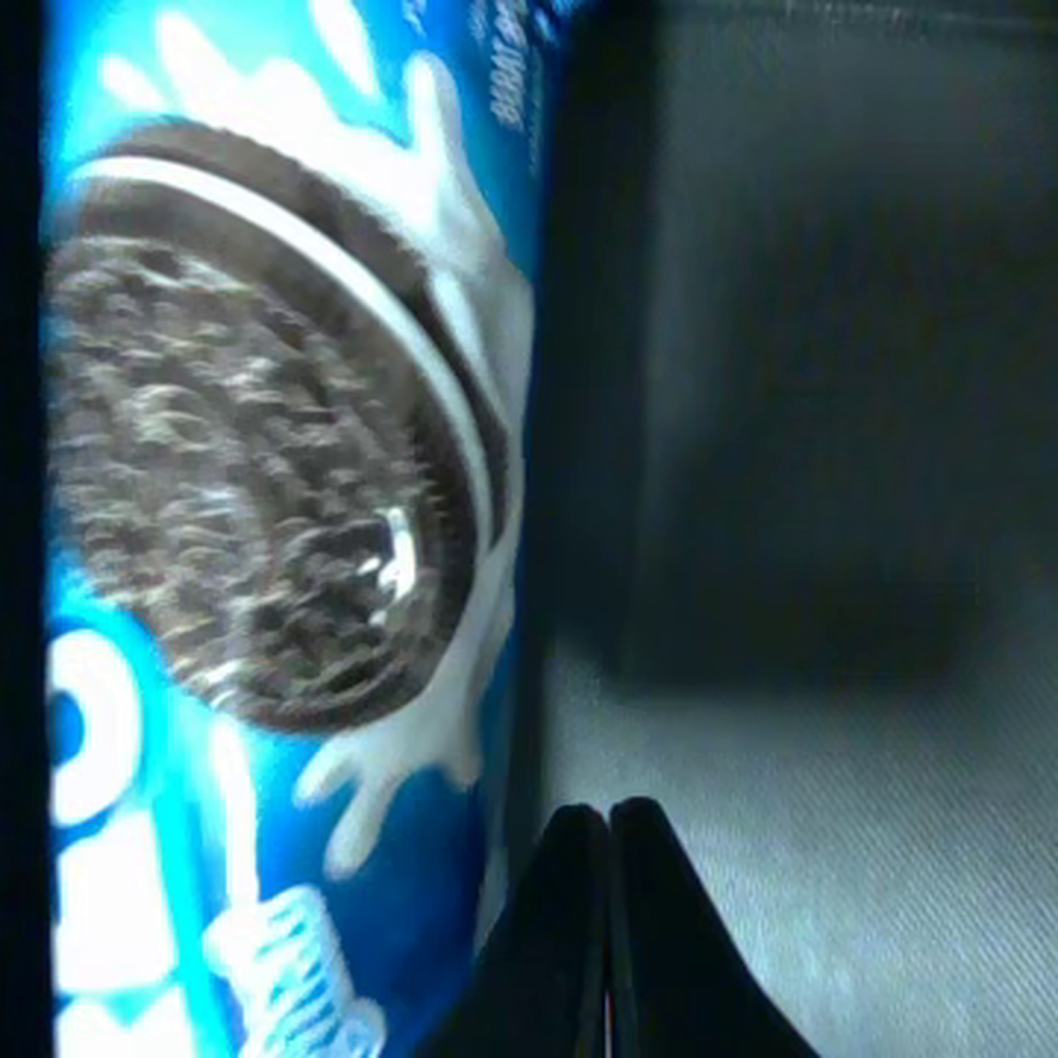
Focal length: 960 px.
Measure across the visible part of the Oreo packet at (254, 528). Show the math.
Actual size ≈ 4.0 cm
Edges: (49, 525), (516, 532)
Apparent size = √((516 - 49)² + (532 - 525)²) = 467 px
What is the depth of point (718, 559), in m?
0.11
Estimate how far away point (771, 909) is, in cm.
11.8
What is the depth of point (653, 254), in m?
0.11
